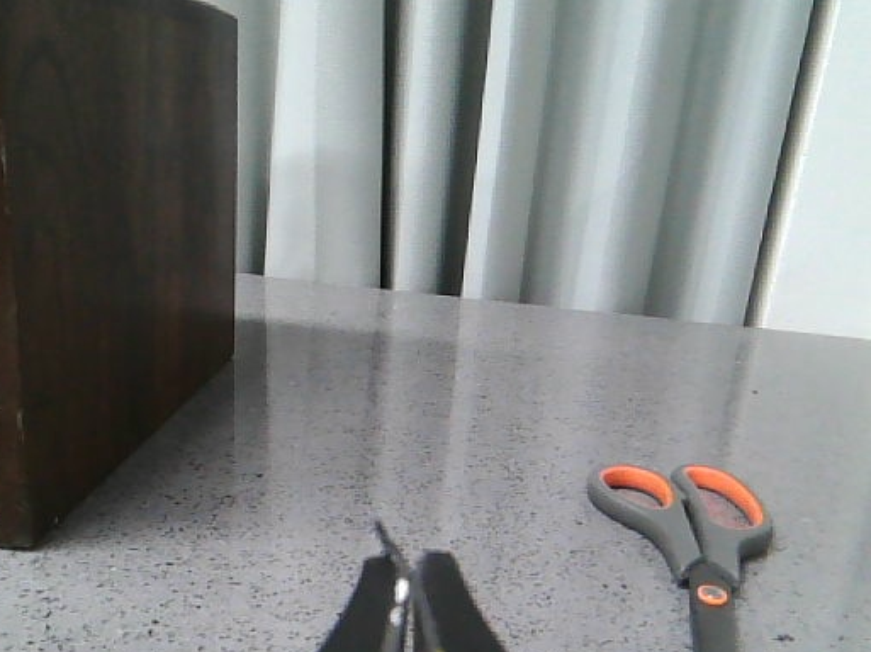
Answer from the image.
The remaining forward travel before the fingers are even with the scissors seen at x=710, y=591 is 6.4 inches.
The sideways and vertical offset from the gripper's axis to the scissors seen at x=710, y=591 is 4.4 inches right and 4.3 inches down.
